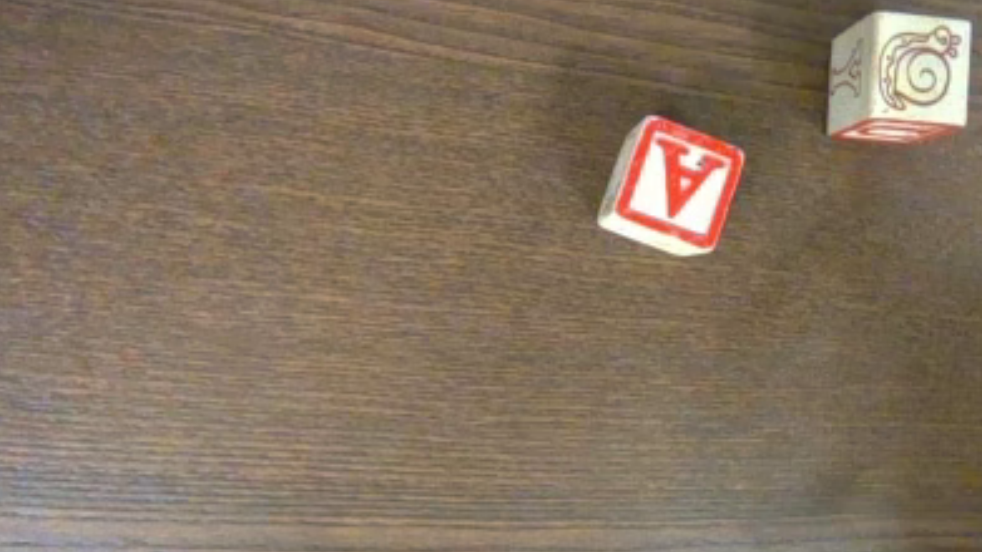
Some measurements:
Is it wrong to say that the snail-print block at (900, 56) sits right of the red-faced cube at (676, 176) from the camera's point of view?
Answer: No.
Assuming the lens faces north, is the red-faced cube at (676, 176) east or west of the snail-print block at (900, 56)?
Answer: West.
